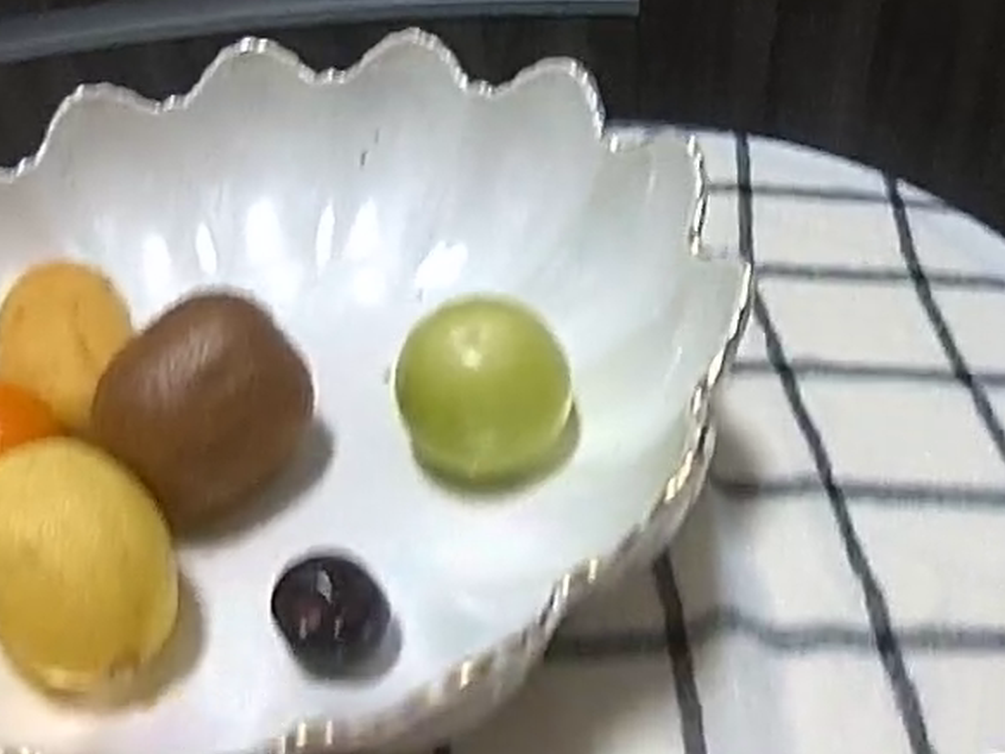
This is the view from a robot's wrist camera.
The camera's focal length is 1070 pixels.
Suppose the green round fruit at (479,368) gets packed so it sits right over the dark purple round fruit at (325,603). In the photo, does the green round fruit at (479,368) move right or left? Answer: Left
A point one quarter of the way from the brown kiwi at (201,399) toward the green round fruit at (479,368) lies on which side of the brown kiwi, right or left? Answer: Right
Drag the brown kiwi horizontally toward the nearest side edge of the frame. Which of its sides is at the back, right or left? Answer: Right
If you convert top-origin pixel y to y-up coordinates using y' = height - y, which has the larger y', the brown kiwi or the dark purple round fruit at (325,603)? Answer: The brown kiwi
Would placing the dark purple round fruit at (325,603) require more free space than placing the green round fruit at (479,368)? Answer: No
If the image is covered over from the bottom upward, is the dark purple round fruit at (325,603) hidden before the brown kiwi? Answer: Yes
